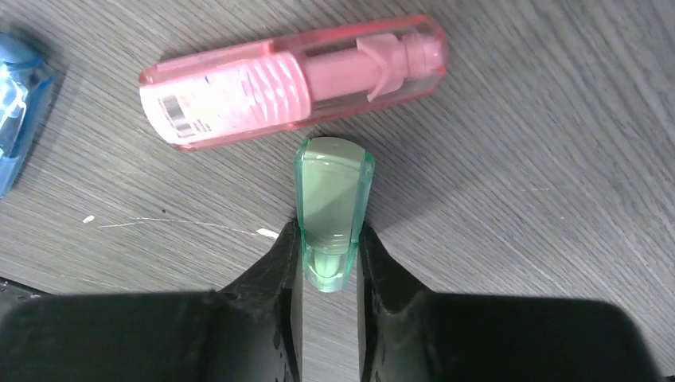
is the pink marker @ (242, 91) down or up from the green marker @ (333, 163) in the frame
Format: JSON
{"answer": "up"}

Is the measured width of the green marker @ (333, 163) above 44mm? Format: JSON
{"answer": false}

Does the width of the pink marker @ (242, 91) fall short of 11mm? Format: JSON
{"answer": false}

